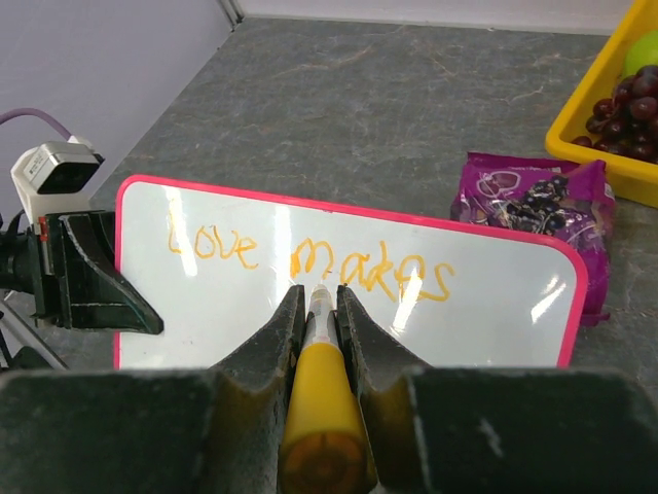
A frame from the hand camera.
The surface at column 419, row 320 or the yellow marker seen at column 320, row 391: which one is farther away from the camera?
the surface at column 419, row 320

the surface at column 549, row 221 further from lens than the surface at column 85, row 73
no

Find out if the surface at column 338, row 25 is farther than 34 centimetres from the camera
yes

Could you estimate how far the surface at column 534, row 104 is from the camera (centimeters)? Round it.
49 centimetres

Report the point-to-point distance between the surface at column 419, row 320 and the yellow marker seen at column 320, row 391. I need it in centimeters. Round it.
19 centimetres

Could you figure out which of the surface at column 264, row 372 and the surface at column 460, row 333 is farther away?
the surface at column 460, row 333

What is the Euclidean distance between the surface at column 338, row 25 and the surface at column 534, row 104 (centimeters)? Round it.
39 centimetres

